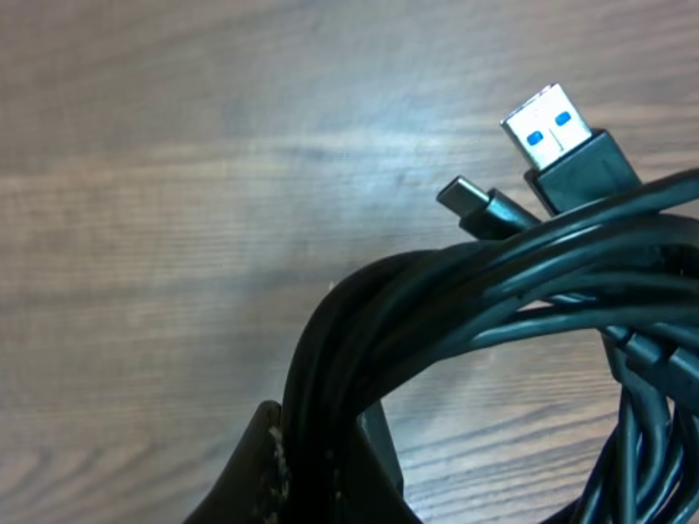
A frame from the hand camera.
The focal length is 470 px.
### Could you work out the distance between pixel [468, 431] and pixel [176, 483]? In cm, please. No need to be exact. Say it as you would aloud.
Seventeen centimetres.

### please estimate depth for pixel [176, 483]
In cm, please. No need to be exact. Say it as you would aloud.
Twenty-six centimetres.

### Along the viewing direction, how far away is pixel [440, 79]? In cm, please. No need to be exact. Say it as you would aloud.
Twenty-six centimetres.

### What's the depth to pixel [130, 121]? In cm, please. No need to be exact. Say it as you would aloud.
Twenty-five centimetres.

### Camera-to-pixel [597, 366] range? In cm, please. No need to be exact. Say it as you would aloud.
Twenty-seven centimetres.

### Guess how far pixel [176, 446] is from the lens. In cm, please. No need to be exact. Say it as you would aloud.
Twenty-six centimetres.

